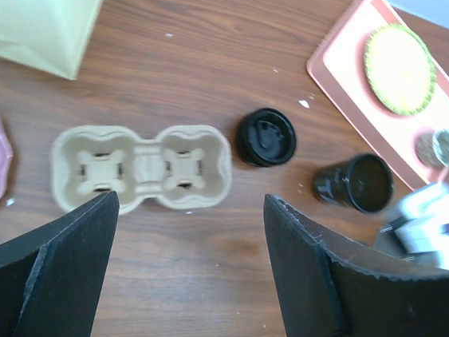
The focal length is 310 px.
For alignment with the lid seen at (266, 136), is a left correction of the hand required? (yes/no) no
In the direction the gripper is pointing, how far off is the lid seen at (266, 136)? 25.9 centimetres.
